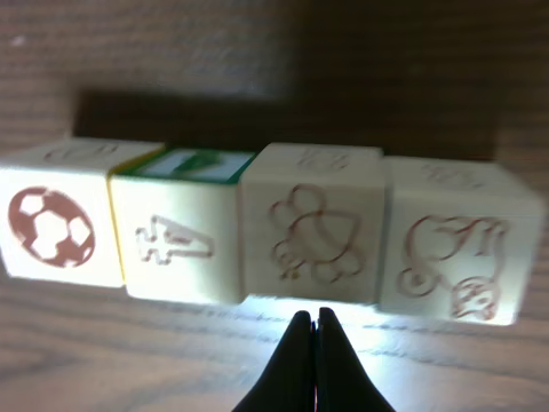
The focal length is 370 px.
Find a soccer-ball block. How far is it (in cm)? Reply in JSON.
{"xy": [42, 182], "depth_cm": 8.1}
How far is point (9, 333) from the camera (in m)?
0.139
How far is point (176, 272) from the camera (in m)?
0.084
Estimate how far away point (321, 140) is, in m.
0.100
